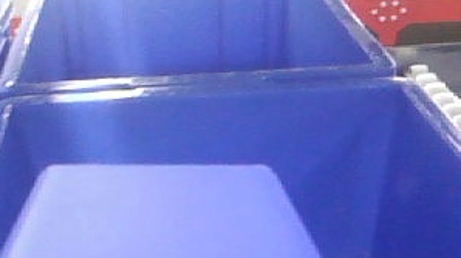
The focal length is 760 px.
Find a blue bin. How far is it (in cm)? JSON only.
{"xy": [206, 19], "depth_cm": 102.6}
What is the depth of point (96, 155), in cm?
61.9
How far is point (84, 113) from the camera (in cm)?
60.9
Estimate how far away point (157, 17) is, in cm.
102.2
